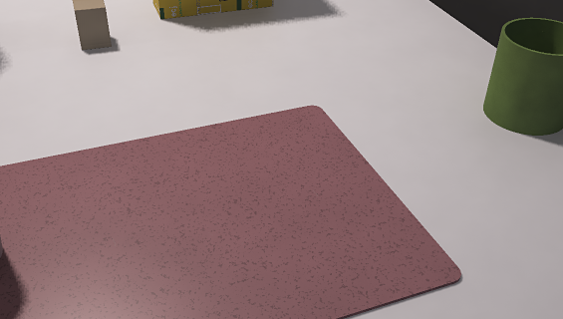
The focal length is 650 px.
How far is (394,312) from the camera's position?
1.560ft

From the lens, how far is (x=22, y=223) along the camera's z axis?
543 millimetres

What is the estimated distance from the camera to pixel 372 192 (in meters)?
0.586

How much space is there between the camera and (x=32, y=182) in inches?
23.17

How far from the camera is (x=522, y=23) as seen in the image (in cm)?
69.0

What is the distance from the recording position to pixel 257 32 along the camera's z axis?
33.91 inches

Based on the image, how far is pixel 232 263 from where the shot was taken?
0.510 meters

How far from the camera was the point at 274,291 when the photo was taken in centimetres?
48.6

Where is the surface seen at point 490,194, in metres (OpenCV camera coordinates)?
(0.191, 0.032, 0.591)

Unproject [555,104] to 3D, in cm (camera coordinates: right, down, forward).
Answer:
(27.5, -5.5, 65.2)

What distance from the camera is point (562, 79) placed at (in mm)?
636

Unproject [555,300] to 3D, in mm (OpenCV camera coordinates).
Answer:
(208, 107, 488)
